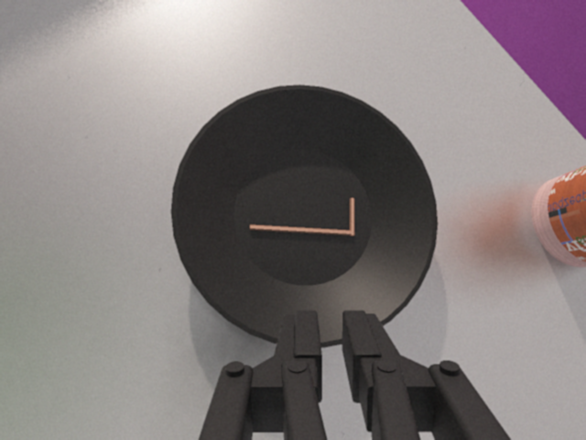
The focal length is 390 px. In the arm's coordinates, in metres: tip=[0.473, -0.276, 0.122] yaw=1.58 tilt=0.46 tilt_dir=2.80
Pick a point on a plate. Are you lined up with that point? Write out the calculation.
Plate: pixel (303, 185)
Going straight down, the gripper lands at: (289, 322)
Gap right in the image ~ 0.012 m
Gap up in the image ~ 0.086 m
Image right, in the arm's axes = (cos(yaw), sin(yaw)) = (cos(1.58), sin(1.58)) = (-0.009, 1.000)
Image up, in the arm's axes = (-sin(yaw), cos(yaw)) = (-1.000, -0.009)
Move = gap right * image right + gap up * image up = 0.012 * (-0.009, 1.000) + 0.086 * (-1.000, -0.009) = (-0.086, 0.011) m
Target = tip + move = (0.473, -0.276) + (-0.086, 0.011) = (0.387, -0.265) m
Distance to move = sqrt((-0.086)**2 + 0.011**2) = 0.087 m
Lined up (within 0.02 m)? 0.087 >= 0.02, so no
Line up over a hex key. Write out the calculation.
Hex key: pixel (313, 230)
Going straight down, the gripper lands at: (289, 322)
Gap right in the image ~ 0.018 m
Gap up in the image ~ 0.056 m
Image right, in the arm's axes = (cos(yaw), sin(yaw)) = (cos(1.58), sin(1.58)) = (-0.009, 1.000)
Image up, in the arm's axes = (-sin(yaw), cos(yaw)) = (-1.000, -0.009)
Move = gap right * image right + gap up * image up = 0.018 * (-0.009, 1.000) + 0.056 * (-1.000, -0.009) = (-0.056, 0.017) m
Target = tip + move = (0.473, -0.276) + (-0.056, 0.017) = (0.417, -0.259) m
Distance to move = sqrt((-0.056)**2 + 0.017**2) = 0.059 m
Lined up to begin with (within 0.02 m)? 0.059 >= 0.02, so no
